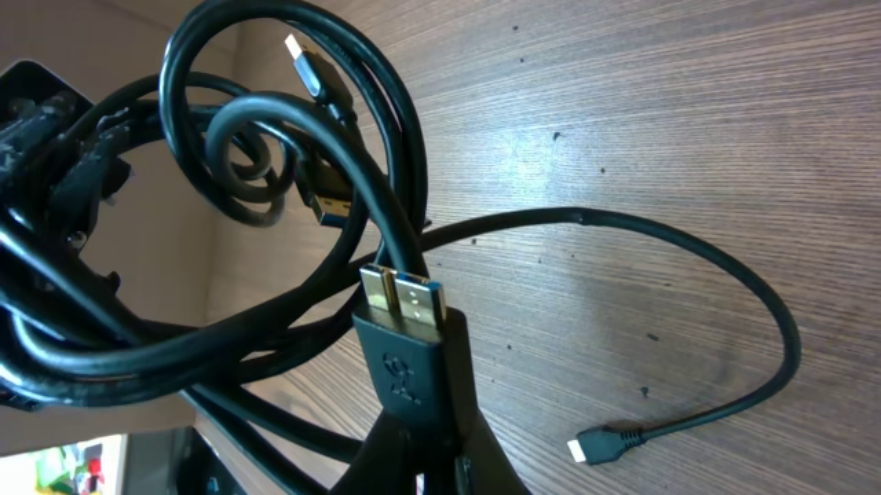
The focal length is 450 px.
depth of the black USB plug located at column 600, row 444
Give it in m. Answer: Approx. 0.282m
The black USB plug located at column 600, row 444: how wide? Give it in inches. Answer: Approx. 0.8in
